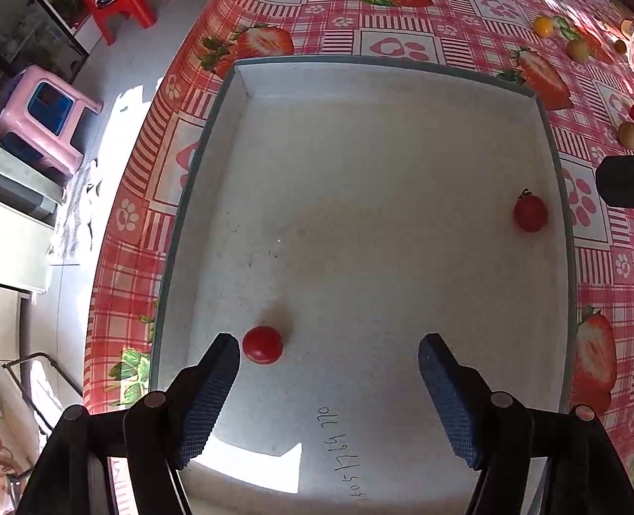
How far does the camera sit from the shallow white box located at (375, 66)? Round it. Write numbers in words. sixteen centimetres
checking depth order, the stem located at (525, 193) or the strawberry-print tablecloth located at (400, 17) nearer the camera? the stem
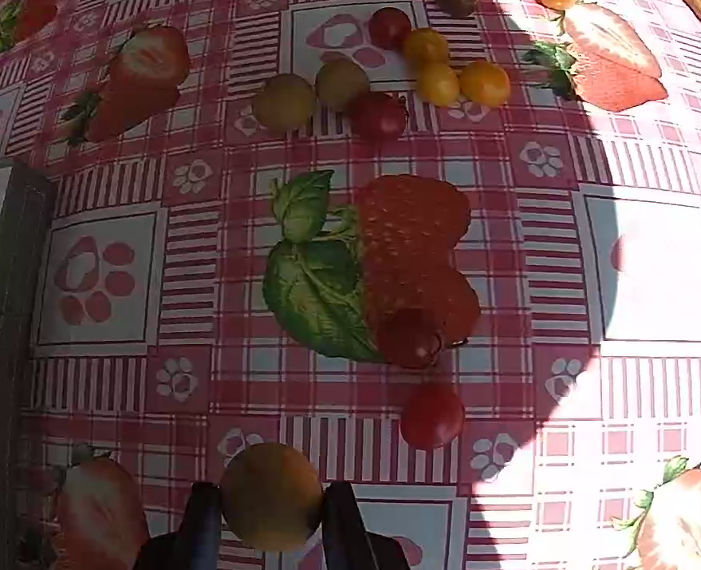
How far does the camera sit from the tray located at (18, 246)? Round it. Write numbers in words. twenty centimetres
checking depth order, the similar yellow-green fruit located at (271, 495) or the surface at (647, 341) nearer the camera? the similar yellow-green fruit located at (271, 495)
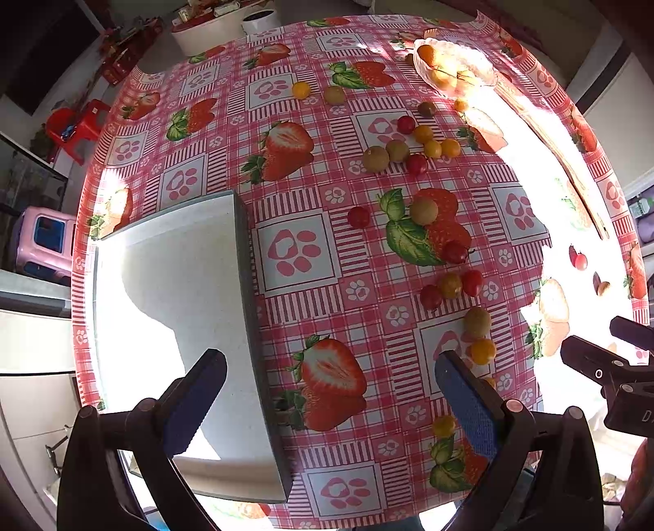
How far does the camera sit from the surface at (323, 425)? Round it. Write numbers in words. twenty centimetres
